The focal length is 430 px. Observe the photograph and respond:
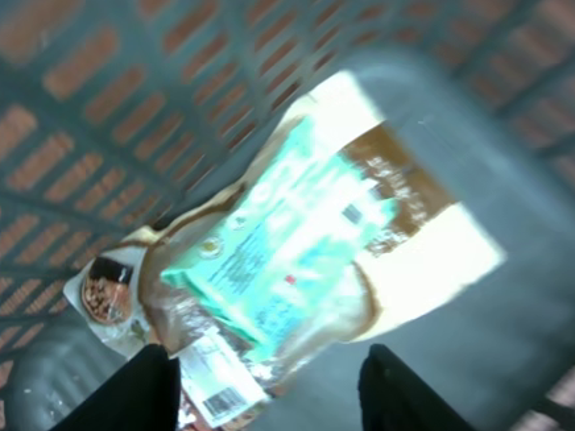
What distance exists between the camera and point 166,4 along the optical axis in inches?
5.29

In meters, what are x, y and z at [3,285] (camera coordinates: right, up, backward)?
(-0.131, -0.032, -0.187)

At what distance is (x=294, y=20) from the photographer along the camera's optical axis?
202 millimetres

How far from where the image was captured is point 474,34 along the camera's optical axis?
0.24 m

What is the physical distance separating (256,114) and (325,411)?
7.38 inches

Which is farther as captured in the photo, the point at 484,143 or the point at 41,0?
the point at 484,143

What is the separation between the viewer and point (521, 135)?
0.27 m

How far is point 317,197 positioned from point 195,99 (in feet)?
0.28

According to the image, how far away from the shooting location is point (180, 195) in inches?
10.24

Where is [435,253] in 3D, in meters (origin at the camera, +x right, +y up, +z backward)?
(0.091, -0.024, -0.273)

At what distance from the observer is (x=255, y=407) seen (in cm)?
24.6

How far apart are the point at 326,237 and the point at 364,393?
15.7cm

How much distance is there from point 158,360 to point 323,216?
0.17m

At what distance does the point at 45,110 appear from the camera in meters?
0.13

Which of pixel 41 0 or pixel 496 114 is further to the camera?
pixel 496 114

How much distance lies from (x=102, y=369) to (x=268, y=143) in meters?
0.18

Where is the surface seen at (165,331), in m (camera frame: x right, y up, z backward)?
(-0.071, -0.067, -0.243)

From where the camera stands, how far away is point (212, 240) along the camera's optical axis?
8.45 inches

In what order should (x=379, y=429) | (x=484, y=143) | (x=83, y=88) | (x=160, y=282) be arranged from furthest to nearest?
(x=484, y=143)
(x=160, y=282)
(x=83, y=88)
(x=379, y=429)

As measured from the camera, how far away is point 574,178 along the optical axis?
0.873ft

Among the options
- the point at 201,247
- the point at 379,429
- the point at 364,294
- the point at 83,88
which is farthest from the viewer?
the point at 364,294

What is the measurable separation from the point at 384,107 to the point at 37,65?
0.736 ft
